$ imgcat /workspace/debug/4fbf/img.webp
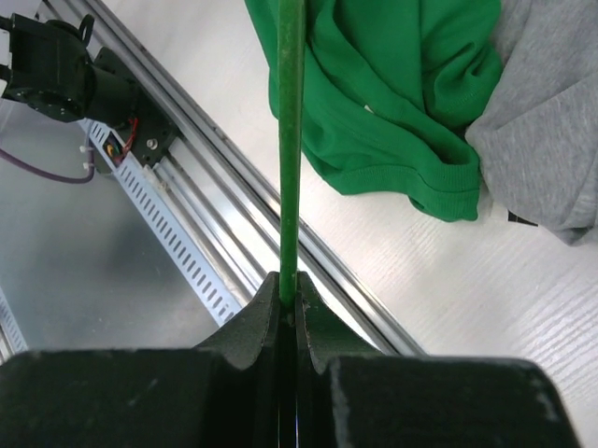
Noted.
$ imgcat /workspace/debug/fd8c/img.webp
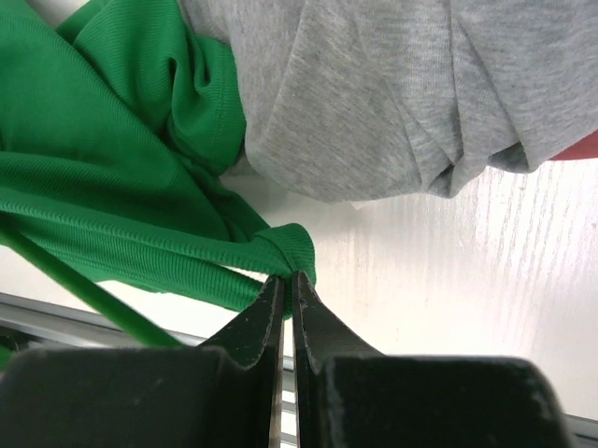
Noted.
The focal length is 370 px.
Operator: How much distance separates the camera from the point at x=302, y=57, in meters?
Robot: 0.153
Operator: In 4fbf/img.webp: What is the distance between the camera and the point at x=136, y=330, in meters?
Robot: 0.476
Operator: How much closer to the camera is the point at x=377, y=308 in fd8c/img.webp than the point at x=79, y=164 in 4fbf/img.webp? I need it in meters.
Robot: 0.311
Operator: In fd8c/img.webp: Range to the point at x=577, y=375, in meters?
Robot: 0.204
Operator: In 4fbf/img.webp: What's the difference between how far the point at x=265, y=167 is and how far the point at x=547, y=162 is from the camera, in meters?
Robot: 0.160
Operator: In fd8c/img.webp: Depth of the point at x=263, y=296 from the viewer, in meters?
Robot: 0.111
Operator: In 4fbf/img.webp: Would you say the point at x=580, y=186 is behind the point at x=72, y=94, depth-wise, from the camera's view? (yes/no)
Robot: no
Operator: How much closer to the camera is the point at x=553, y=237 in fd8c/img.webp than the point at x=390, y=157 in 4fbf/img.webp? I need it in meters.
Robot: 0.111
